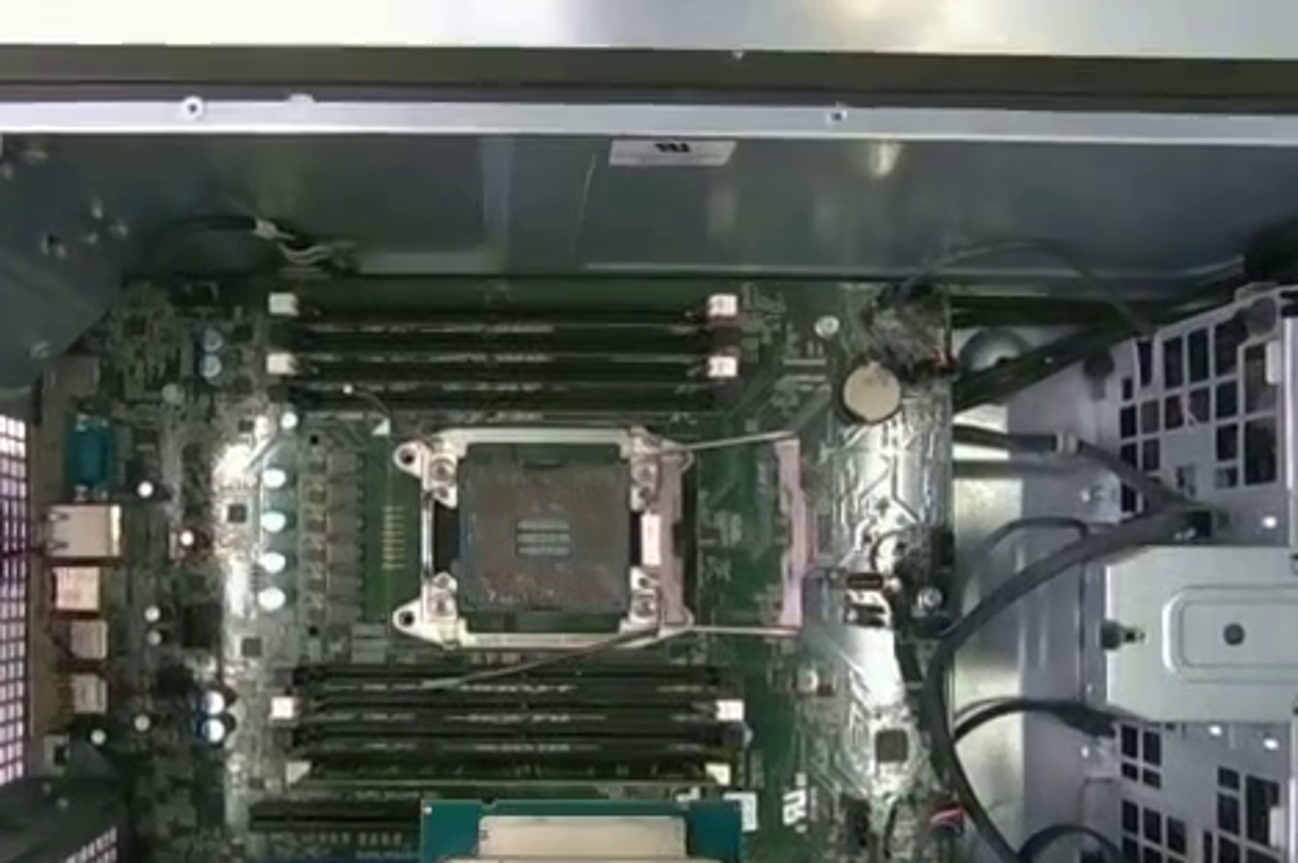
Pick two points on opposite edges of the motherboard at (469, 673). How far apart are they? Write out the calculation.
Physical span ≈ 29.1 cm
Endpoints: (42, 678), (903, 669)
Span in pixels = √((903 - 42)² + (678 - 669)²) = 861 px
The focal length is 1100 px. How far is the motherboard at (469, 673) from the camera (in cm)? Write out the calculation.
Depth = focal length · physical span / span in pixels = 1100 · 29.1 / 861 = 37.2 cm
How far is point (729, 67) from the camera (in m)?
0.233
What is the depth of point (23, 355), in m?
0.313
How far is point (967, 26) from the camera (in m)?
0.407
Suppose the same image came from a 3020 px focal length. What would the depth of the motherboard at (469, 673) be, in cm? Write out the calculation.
Depth = focal length · physical span / span in pixels = 3020 · 29.1 / 861 = 102.1 cm
